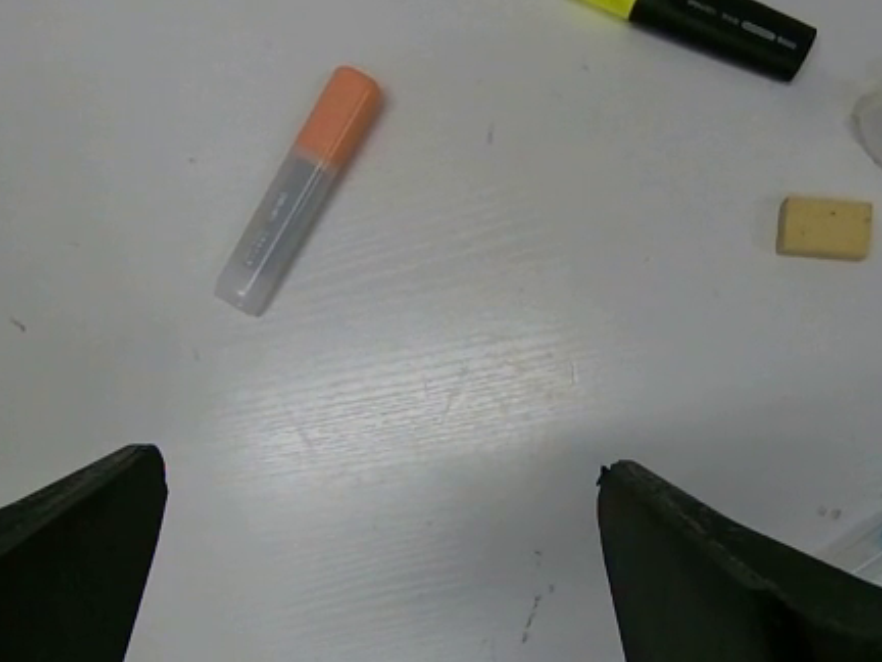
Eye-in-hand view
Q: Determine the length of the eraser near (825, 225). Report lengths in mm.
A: From one end to the other, the eraser near (825, 225) is roughly 36mm.
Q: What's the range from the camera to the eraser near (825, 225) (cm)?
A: The camera is separated from the eraser near (825, 225) by 31.8cm.
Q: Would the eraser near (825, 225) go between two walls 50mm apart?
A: yes
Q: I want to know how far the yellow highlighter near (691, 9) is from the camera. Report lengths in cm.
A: The distance from the camera to the yellow highlighter near (691, 9) is 32.8cm.
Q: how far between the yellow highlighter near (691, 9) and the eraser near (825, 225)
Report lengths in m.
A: The 3D distance between the yellow highlighter near (691, 9) and the eraser near (825, 225) comes to 0.105m.
